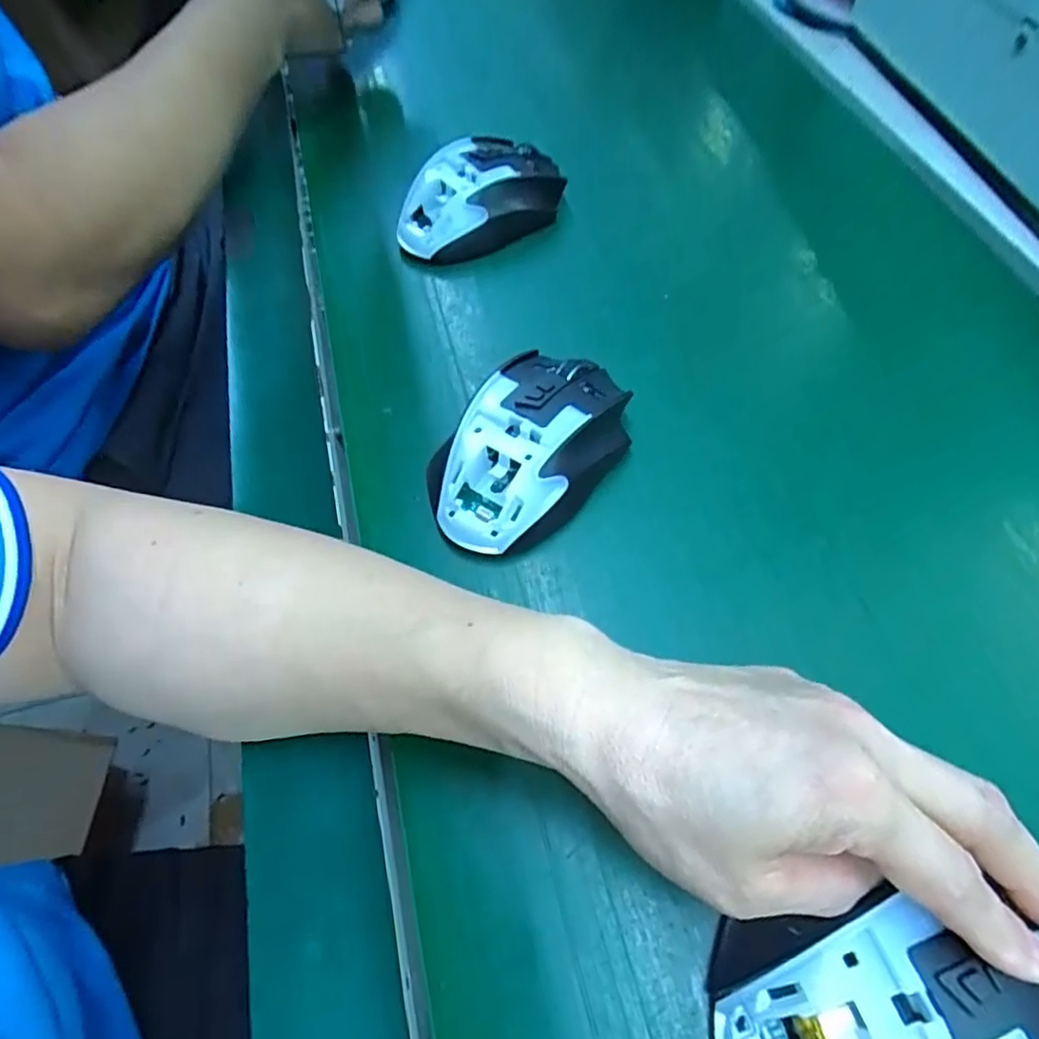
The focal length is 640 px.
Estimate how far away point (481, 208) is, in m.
0.383
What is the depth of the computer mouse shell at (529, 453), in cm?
29.9
